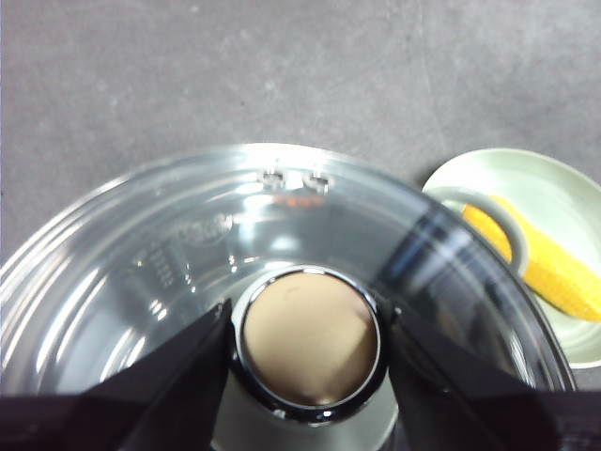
**How far from the camera would you say pixel (x=376, y=254) is?
Options: 5.1 cm | 22.2 cm | 46.4 cm | 10.7 cm**
22.2 cm

**Guess how far pixel (x=254, y=237) is from the lens.
Options: 44.9 cm | 11.4 cm | 22.7 cm**
22.7 cm

**Which one is deeper in the image, pixel (x=290, y=357) or pixel (x=66, y=59)?
Options: pixel (x=66, y=59) | pixel (x=290, y=357)**
pixel (x=66, y=59)

**Estimate how far from the lens pixel (x=362, y=252) is.
Options: 40.6 cm | 22.4 cm**
22.4 cm

**Quick one: pixel (x=256, y=38) or pixel (x=304, y=427), which is farther out from the camera?
Options: pixel (x=256, y=38) | pixel (x=304, y=427)**
pixel (x=256, y=38)

